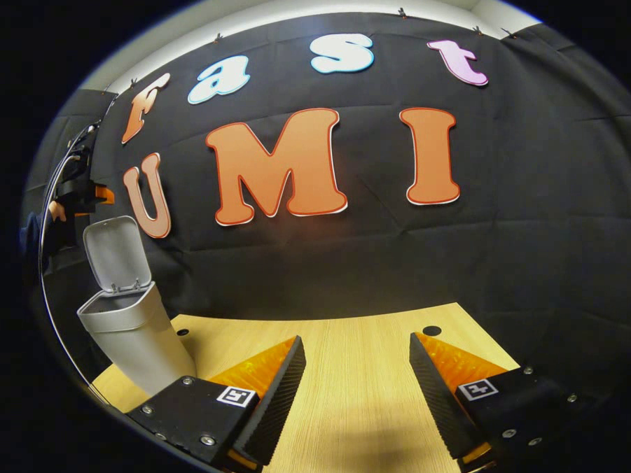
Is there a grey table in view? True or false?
False.
